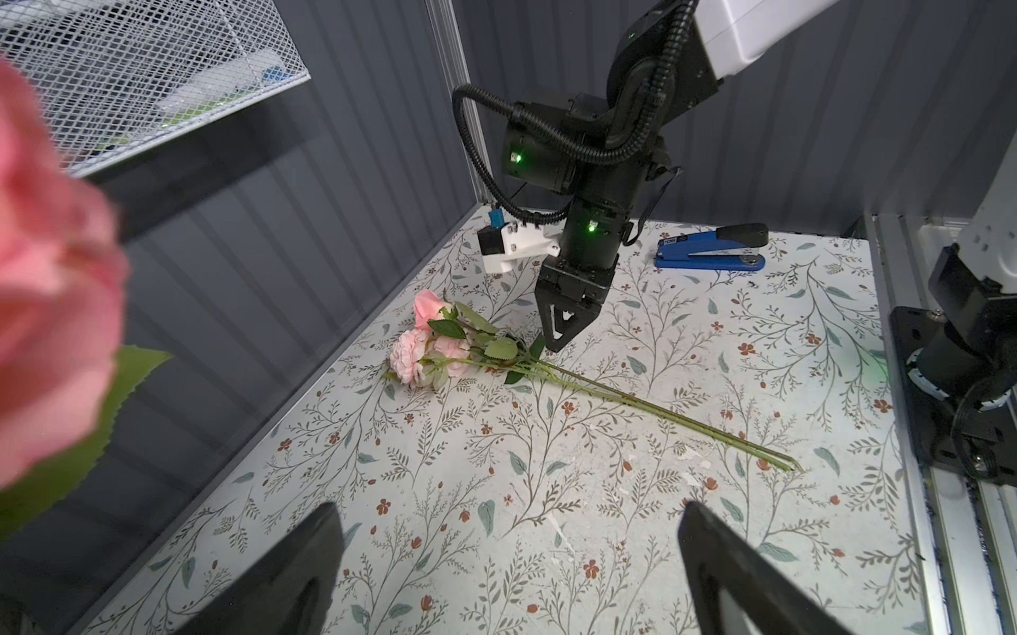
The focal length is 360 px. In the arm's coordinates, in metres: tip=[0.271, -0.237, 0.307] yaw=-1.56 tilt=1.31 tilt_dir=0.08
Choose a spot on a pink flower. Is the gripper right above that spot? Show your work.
Pink flower: pixel (429, 305)
Where the gripper would land: below the image
Gap right in the image ≈ -0.156 m
Gap up in the image ≈ 0.339 m
Image right, in the arm's axes = (cos(yaw), sin(yaw)) = (cos(-1.56), sin(-1.56)) = (0.011, -1.000)
Image up, in the arm's axes = (-sin(yaw), cos(yaw)) = (1.000, 0.011)
Move = gap right · image right + gap up · image up = -0.156 · (0.011, -1.000) + 0.339 · (1.000, 0.011) = (0.337, 0.160) m
New position = tip + move = (0.271, -0.237) + (0.337, 0.160) = (0.608, -0.077) m
Length of the move = √(0.337² + 0.160²) = 0.373 m
Lined up (within 0.02 m)? 0.373 ≥ 0.02, so no
